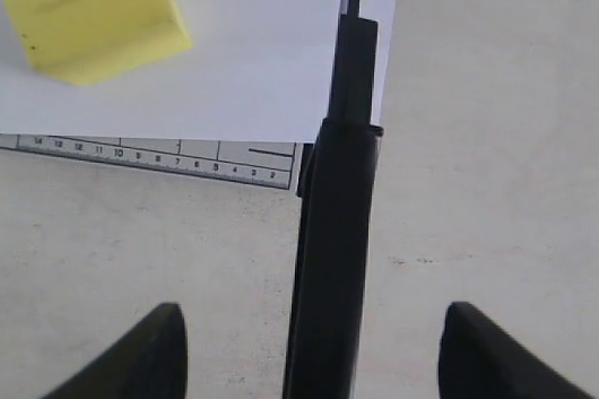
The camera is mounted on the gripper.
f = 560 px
relative position of the paper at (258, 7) wrt fingertips in gripper coords
A rough figure will do. left: 0.03 meters, up: 0.06 meters, forward: 0.21 meters
How deep is the yellow cube relative to the fingertips, in the gripper's pointing direction? A rough figure will do. 0.14 meters
Please say if the yellow cube is on the left or right of the tool. left
In the camera on the hand, the yellow cube is how much up or down from the gripper center line? A rough figure will do. up: 0.06 meters
